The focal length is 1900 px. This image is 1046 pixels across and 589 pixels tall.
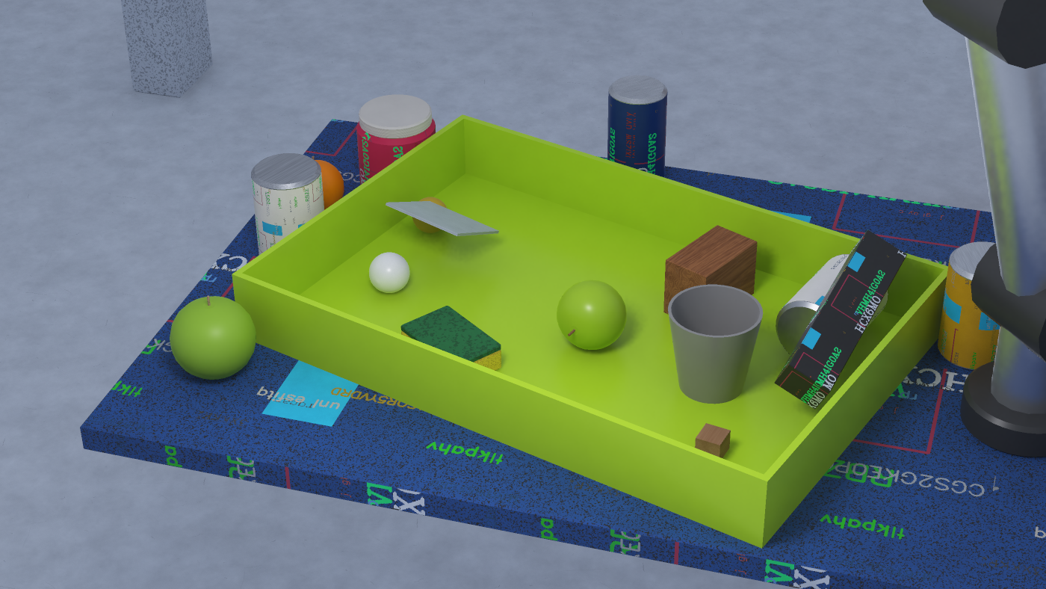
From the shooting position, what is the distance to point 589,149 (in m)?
4.006

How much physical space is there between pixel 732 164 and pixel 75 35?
1.625m

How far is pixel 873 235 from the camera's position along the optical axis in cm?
184.4

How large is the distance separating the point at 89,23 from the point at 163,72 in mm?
457

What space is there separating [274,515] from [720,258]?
1.309 metres

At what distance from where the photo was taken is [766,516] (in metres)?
1.643

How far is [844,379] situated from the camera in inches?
73.24

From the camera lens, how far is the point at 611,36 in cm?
445.3

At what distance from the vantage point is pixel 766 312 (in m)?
1.959

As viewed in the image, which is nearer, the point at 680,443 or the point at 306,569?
the point at 680,443

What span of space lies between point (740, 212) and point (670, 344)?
18.2 cm

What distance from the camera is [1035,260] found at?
1655 mm

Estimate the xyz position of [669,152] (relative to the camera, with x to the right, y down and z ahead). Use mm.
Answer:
(309, -298, 3990)

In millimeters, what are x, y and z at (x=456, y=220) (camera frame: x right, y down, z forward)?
(-71, -78, 2014)

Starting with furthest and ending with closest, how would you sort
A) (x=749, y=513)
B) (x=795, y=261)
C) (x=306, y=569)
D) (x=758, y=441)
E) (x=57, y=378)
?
(x=57, y=378)
(x=306, y=569)
(x=795, y=261)
(x=758, y=441)
(x=749, y=513)

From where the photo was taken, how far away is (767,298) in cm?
198.0

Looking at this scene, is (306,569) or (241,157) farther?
(241,157)
